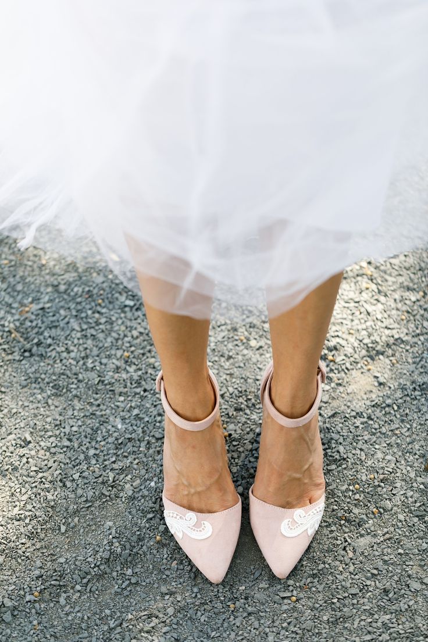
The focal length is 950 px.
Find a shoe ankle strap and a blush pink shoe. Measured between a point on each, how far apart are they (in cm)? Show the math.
Shoe ankle strap: pixel (278, 414), depth ≈ 99.9 cm
Blush pink shoe: pixel (278, 519), depth ≈ 102.8 cm
Difference across the image ≈ 11.6 cm
Depth difference = 102.8 - 99.9 = 2.9 cm
Total distance = sqrt(difference across the image^2 + depth difference^2) = sqrt(11.6^2 + 2.9^2) = 12.0 cm
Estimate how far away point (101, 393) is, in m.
1.206
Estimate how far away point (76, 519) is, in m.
1.083
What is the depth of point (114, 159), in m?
0.770
